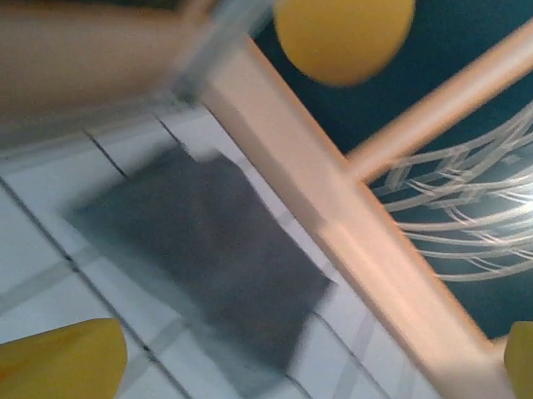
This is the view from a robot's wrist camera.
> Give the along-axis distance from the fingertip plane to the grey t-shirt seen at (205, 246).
Still 257 mm.
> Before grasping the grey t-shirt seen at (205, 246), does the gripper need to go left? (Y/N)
Y
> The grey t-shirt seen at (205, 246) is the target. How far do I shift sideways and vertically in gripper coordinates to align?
Shift 108 mm left and 142 mm down.
